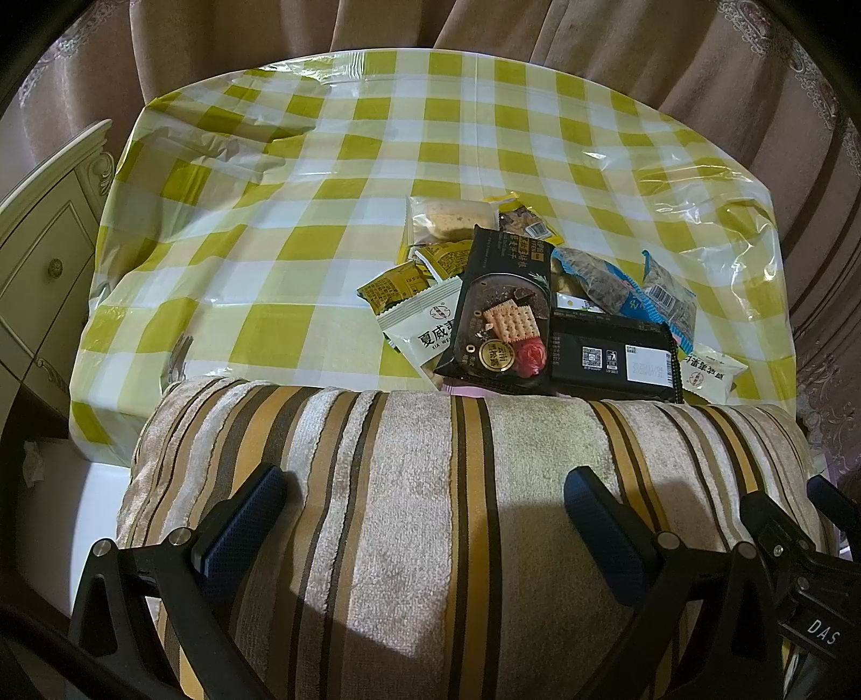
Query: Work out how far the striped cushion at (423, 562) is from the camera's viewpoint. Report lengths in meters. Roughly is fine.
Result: From the lens, the striped cushion at (423, 562) is about 0.09 m away.
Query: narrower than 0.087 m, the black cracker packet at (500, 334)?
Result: Yes.
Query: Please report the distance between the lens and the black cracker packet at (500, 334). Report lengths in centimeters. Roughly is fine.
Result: The distance from the camera to the black cracker packet at (500, 334) is 18 cm.
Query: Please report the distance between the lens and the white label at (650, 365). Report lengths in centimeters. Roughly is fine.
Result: The z-distance from the camera to the white label at (650, 365) is 18 cm.
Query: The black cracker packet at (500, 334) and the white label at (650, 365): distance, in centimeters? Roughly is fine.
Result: Measured in 3D, the distance from the black cracker packet at (500, 334) to the white label at (650, 365) is 11 cm.
